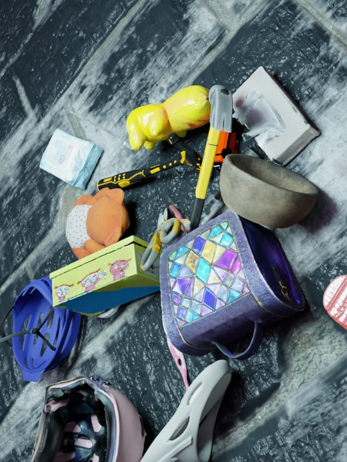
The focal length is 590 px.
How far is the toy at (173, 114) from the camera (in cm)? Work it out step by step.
Opposite edges: (128, 135), (209, 101)
True size ≈ 17.3 cm
Size in pixels = √((209 - 128)² + (135 - 101)²) = 88 px
Distance from the camera = focal length · true size / size in pixels = 590 · 17.3 / 88 = 116.0 cm
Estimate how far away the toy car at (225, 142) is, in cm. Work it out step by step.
Opposite edges: (232, 119), (221, 164)
True size ≈ 8.9 cm
Size in pixels = √((232 - 221)² + (164 - 119)²) = 46 px
Distance from the camera = focal length · true size / size in pixels = 590 · 8.9 / 46 = 114.2 cm
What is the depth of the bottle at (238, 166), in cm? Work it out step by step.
Opposite edges: (214, 197), (264, 156)
True size ≈ 11.9 cm
Size in pixels = √((264 - 214)² + (197 - 156)²) = 65 px
Distance from the camera = focal length · true size / size in pixels = 590 · 11.9 / 65 = 108.0 cm
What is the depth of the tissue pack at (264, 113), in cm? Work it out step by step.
Opposite edges: (242, 84), (301, 151)
True size ≈ 15.9 cm
Size in pixels = √((301 - 242)² + (151 - 84)²) = 89 px
Distance from the camera = focal length · true size / size in pixels = 590 · 15.9 / 89 = 105.4 cm
